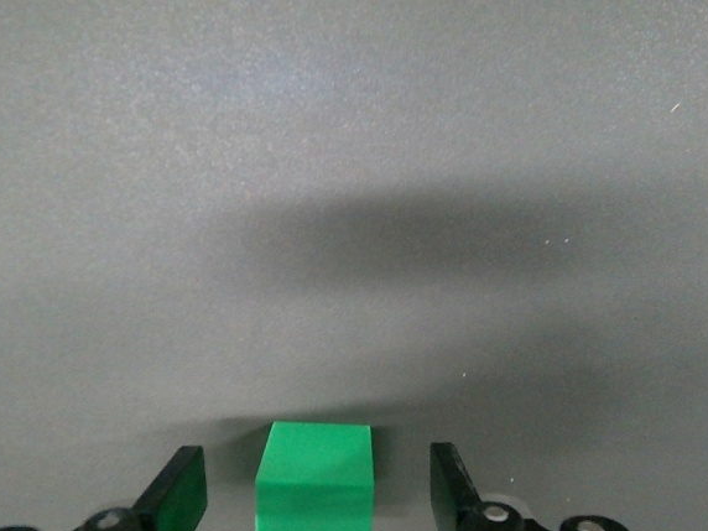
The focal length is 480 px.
How far the fingers are from the green cube, in metres? -> roughly 0.023 m
